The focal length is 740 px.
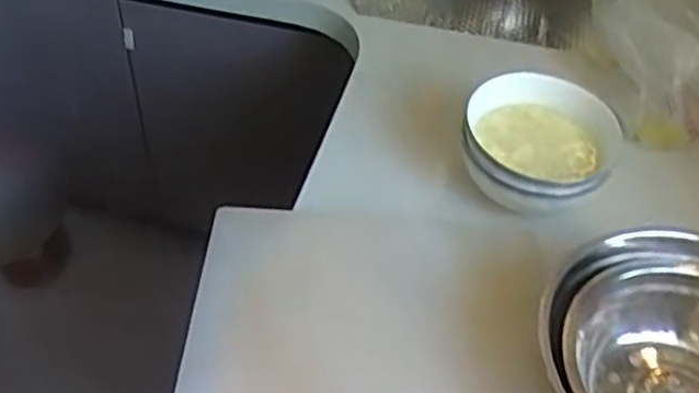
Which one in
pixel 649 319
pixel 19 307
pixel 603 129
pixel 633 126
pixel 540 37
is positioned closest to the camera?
pixel 649 319

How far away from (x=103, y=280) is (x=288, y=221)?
1064mm

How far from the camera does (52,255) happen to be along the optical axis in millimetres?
1639

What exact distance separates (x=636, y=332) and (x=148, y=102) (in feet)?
3.637

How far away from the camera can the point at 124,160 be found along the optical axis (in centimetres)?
164.1

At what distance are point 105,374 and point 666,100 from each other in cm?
136.4

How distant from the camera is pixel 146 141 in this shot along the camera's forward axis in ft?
5.203

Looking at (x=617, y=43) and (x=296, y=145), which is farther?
(x=296, y=145)

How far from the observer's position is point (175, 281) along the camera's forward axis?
64.74 inches

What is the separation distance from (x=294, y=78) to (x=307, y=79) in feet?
0.089

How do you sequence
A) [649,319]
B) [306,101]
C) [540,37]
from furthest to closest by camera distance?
1. [306,101]
2. [540,37]
3. [649,319]

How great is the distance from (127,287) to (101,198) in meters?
0.231

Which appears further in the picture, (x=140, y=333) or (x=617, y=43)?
(x=140, y=333)

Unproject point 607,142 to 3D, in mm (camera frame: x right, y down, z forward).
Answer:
(249, -53, 734)

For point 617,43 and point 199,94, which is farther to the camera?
point 199,94

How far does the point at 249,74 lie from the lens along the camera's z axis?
4.362 feet

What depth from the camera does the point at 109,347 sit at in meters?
1.683

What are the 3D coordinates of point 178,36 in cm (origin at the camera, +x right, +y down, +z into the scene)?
(-30.8, -28.7, 128.6)

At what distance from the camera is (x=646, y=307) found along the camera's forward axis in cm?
65.6

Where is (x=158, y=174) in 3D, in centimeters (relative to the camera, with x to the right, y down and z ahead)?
(-43.5, -5.0, 164.4)

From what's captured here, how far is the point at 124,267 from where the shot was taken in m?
1.640

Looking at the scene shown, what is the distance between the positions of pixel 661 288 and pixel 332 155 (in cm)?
48.8

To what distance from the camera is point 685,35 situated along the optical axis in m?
0.817
